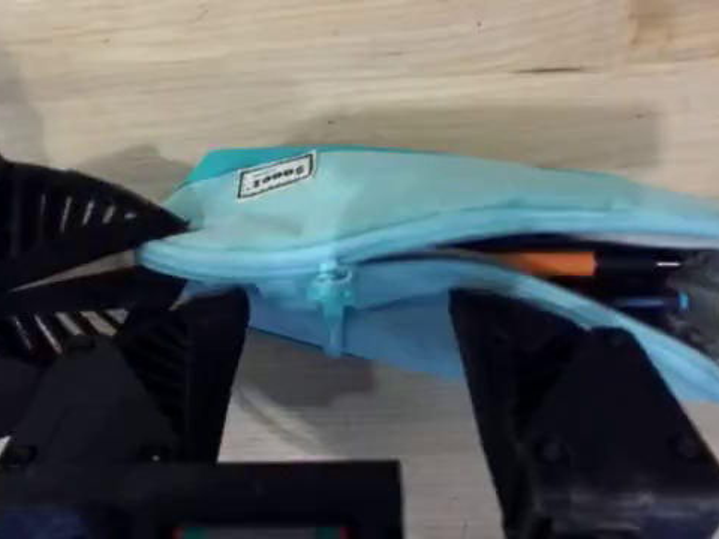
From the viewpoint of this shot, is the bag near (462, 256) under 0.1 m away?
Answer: nope
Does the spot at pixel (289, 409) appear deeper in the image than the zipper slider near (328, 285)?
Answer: yep
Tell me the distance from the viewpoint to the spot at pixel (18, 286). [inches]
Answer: 6.5 in
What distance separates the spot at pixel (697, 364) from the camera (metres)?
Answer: 0.210 m
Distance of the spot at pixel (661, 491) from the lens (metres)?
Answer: 0.101 m
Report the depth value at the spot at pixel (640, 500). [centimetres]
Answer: 10.1 cm
